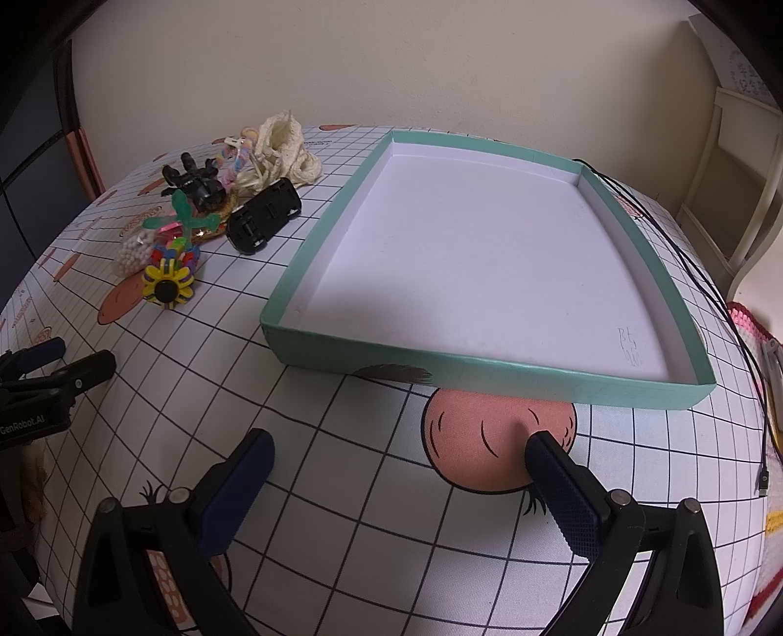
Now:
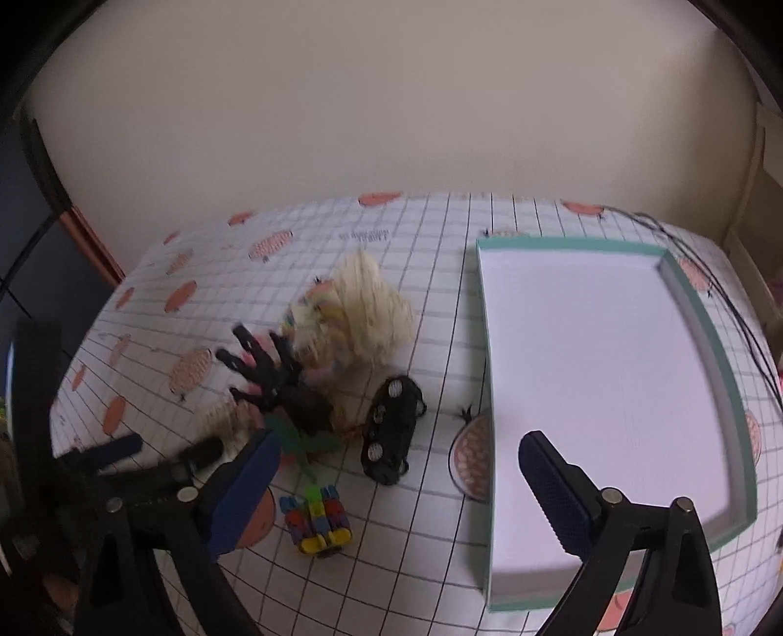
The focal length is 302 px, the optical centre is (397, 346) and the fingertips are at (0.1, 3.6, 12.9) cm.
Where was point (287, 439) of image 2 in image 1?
[182, 215]
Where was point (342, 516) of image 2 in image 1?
[191, 262]
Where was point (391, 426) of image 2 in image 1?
[262, 208]
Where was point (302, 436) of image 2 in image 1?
[193, 213]
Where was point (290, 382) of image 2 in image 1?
[202, 178]
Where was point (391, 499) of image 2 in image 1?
[241, 268]
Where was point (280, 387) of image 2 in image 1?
[192, 181]
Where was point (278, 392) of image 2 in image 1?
[189, 183]
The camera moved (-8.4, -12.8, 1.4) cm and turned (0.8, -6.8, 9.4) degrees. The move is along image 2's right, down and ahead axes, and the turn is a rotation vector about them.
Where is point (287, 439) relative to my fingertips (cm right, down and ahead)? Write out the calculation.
In image 1: (182, 215)
Lens distortion: too large to triangulate
Estimated depth: about 18.0 cm
Right of the camera: about -7.1 cm
Down from the camera: about 6.0 cm
Offset = (right, down, depth) - fingertips = (-7.1, 6.0, 18.0) - (0.1, 3.6, 12.9) = (-7.2, 2.4, 5.1) cm
Is that point where the fingertips would close? no
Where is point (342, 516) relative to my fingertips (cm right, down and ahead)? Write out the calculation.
In image 1: (191, 262)
Lens distortion: too large to triangulate
Estimated depth: about 15.8 cm
Right of the camera: about -3.3 cm
Down from the camera: about 10.2 cm
Offset = (right, down, depth) - fingertips = (-3.3, 10.2, 15.8) - (0.1, 3.6, 12.9) = (-3.4, 6.6, 2.9) cm
Is that point where the fingertips would close? no
